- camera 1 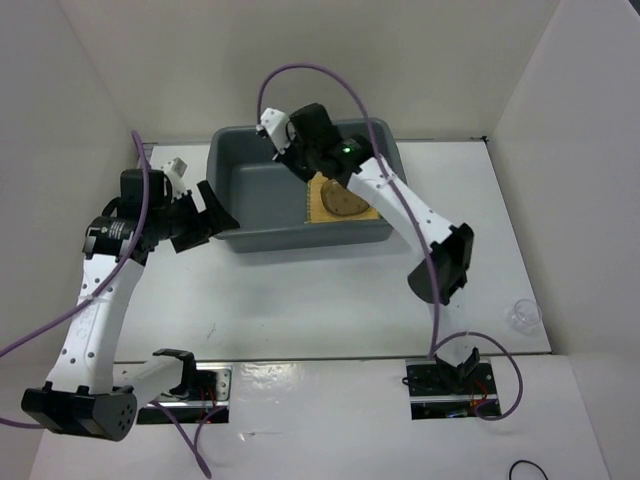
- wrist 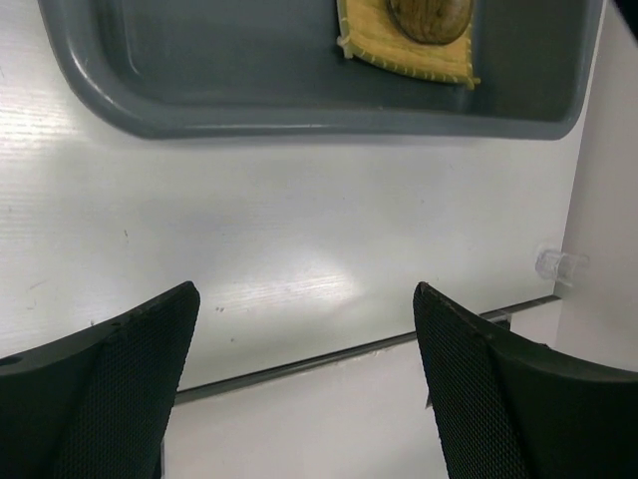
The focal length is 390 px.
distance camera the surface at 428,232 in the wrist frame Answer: 22.0 inches.
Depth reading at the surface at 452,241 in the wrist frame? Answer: 23.3 inches.
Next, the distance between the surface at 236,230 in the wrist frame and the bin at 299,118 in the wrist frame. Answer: 7.0 inches.
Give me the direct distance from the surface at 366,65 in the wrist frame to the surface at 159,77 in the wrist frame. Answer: 8.9 inches.
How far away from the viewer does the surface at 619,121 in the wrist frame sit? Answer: 28.0 inches.
